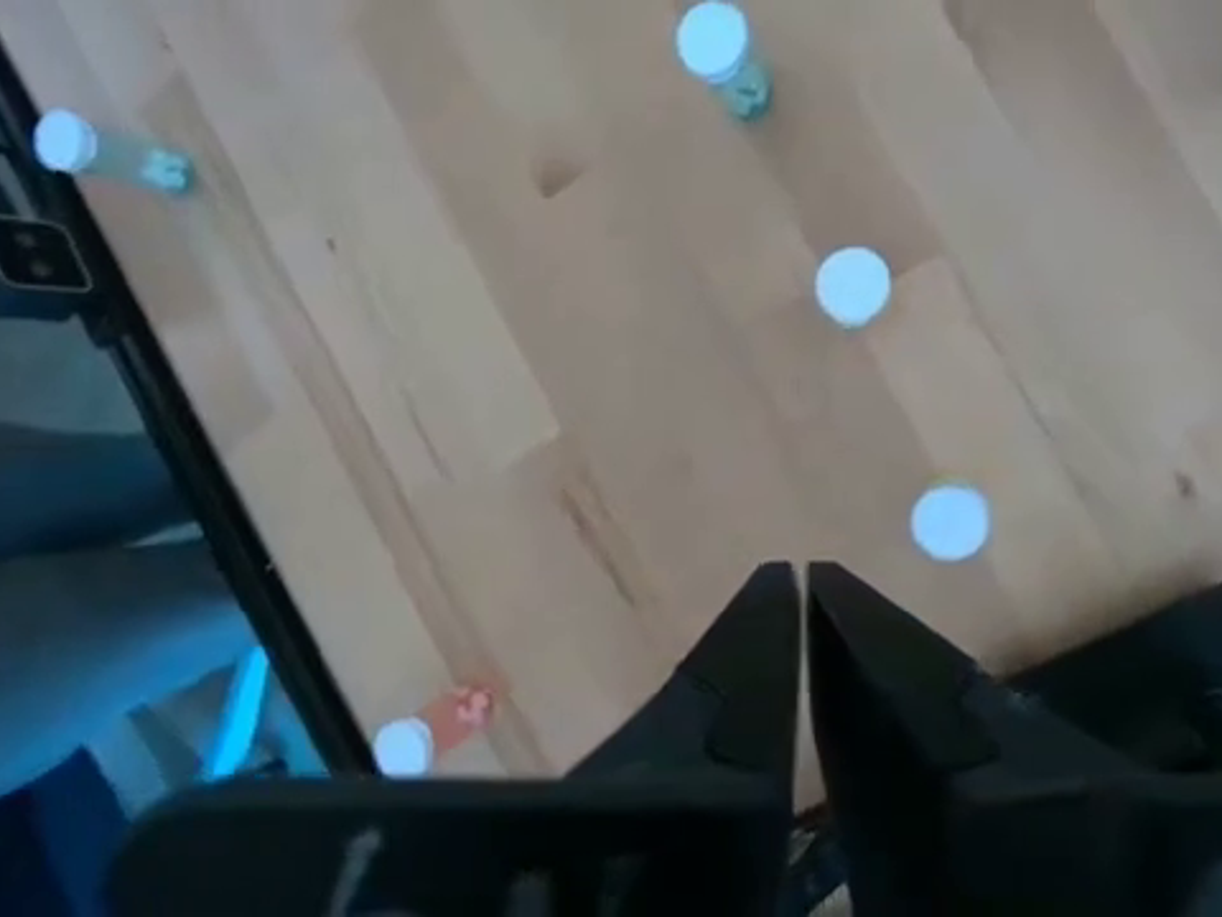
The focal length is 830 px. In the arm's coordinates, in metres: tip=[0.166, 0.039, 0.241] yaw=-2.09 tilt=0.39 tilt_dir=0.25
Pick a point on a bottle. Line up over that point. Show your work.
Bottle: at (85, 151)
Going straight down, the gripper lands at: (913, 456)
Gap right in the image ≈ -0.367 m
Gap up in the image ≈ 0.137 m
Image right, in the arm's axes = (cos(yaw), sin(yaw)) = (cos(-2.09), sin(-2.09)) = (-0.496, -0.868)
Image up, in the arm's axes = (-sin(yaw), cos(yaw)) = (0.868, -0.496)
Move = gap right × image right + gap up × image up = -0.367 × (-0.496, -0.868) + 0.137 × (0.868, -0.496) = (0.301, 0.251) m
Goal = tip + move = (0.166, 0.039) + (0.301, 0.251) = (0.467, 0.290) m
Length of the move = √(0.301² + 0.251²) = 0.392 m
Lined up before moving (within 0.02 m)? 0.392 ≥ 0.02, so no
